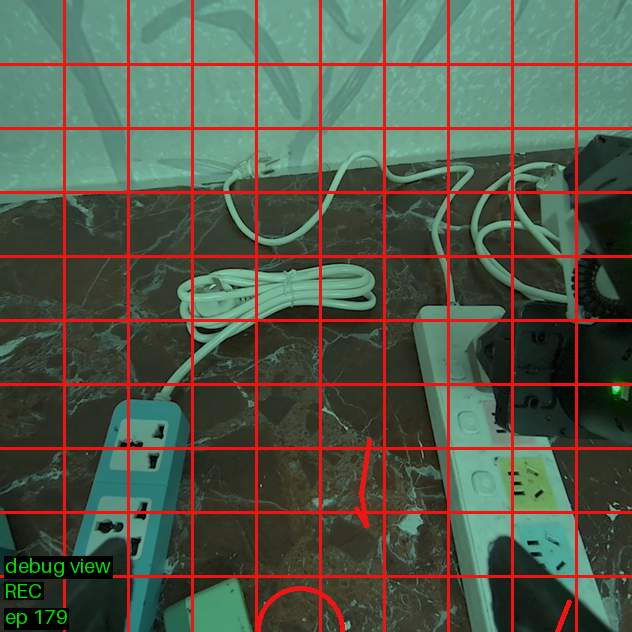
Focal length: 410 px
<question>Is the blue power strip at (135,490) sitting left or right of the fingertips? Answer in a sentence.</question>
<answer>In this image, the blue power strip at (135,490) sits on the gripper's left.</answer>
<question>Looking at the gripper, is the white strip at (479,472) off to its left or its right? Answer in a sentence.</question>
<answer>The lateral correction needed for the white strip at (479,472) is to the right.</answer>
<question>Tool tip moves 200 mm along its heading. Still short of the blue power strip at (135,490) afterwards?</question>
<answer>No.</answer>
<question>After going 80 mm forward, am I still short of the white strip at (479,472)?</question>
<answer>Yes.</answer>
